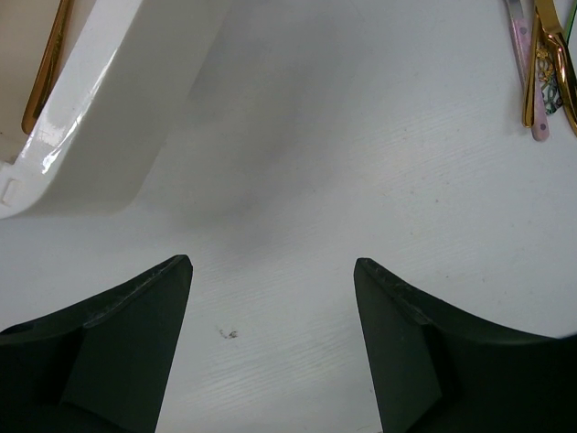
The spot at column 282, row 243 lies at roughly 33.7 centimetres from the camera.
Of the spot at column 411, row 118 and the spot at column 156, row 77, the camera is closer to the spot at column 156, row 77.
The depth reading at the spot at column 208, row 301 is 33.5 centimetres.
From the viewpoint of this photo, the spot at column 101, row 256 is 33.4 centimetres away.
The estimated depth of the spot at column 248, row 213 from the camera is 33.7 centimetres.
